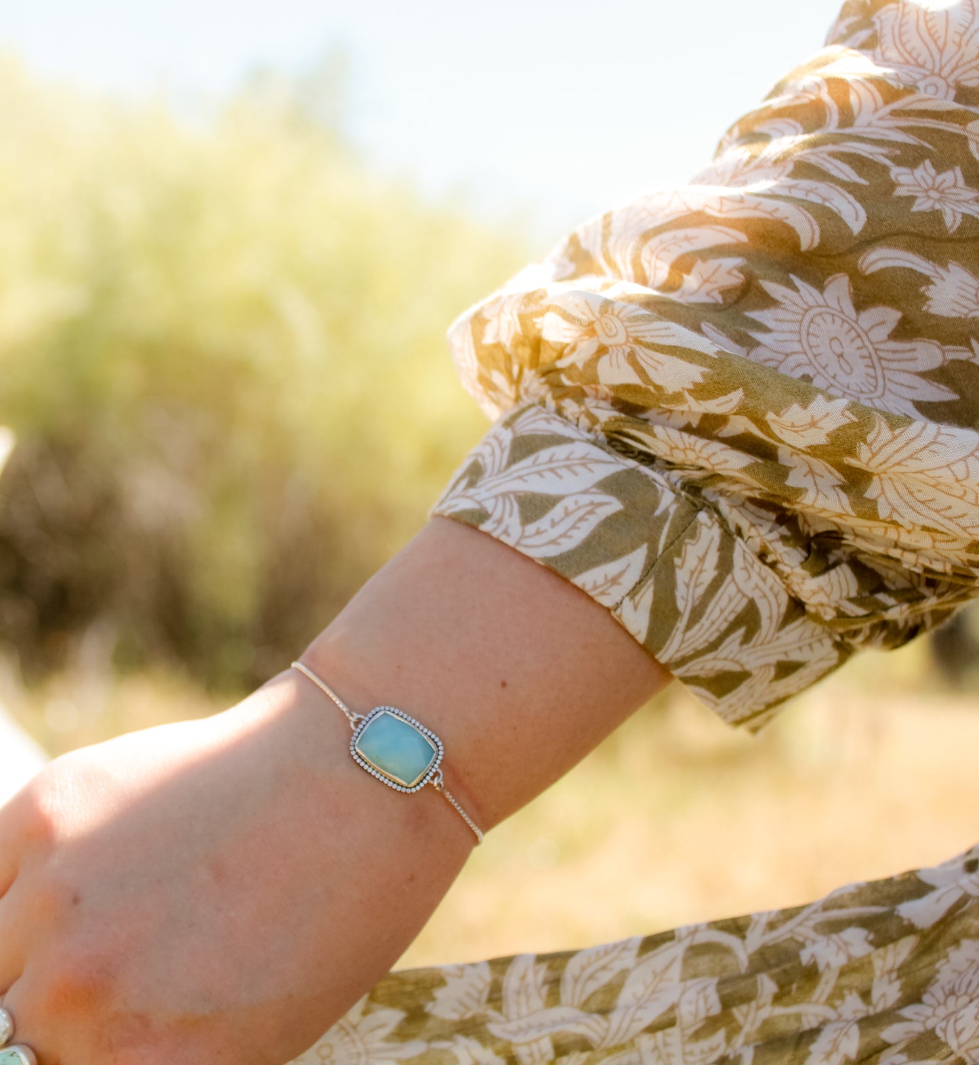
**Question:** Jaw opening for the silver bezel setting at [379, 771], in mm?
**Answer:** 14 millimetres

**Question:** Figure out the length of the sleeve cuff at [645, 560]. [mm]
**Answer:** 88 millimetres

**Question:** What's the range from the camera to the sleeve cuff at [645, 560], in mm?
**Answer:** 311 millimetres

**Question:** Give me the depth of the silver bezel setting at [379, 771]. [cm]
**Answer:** 29.9 centimetres

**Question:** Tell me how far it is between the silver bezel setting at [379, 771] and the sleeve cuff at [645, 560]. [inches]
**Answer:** 2.8 inches

